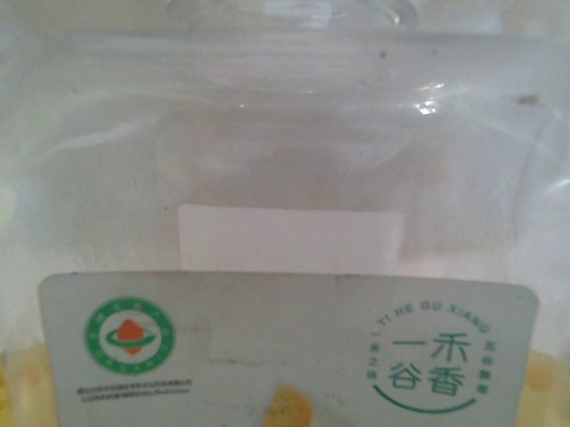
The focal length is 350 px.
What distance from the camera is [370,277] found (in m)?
0.116

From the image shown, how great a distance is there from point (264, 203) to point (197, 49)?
52 millimetres

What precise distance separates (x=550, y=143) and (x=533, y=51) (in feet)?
0.095

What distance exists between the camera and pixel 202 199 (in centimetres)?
11.6

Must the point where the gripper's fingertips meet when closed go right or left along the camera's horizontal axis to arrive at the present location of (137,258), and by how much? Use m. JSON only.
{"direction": "left", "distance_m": 0.050}

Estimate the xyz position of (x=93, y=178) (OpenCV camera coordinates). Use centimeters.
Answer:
(-6.1, -1.3, 11.5)

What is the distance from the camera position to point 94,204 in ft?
0.383

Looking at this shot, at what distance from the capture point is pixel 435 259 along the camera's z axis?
0.119 metres

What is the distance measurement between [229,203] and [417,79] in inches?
2.77

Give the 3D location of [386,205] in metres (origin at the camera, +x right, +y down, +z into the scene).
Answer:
(0.035, -0.004, 0.115)

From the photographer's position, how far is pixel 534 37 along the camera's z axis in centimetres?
10.4

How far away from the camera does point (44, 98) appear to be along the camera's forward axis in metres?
0.110

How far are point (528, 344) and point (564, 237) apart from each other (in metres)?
0.040

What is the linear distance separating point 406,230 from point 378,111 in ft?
0.131

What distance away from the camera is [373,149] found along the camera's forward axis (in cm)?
11.2

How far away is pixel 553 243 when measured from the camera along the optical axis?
0.117 m

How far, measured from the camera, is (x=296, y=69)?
0.351 feet

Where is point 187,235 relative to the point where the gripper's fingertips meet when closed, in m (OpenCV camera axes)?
(-0.032, -0.028, 0.025)

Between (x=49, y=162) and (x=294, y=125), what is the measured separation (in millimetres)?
81

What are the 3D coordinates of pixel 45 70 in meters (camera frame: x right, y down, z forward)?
(-0.073, -0.046, 0.108)

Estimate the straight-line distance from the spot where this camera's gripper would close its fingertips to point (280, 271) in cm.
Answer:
3.1
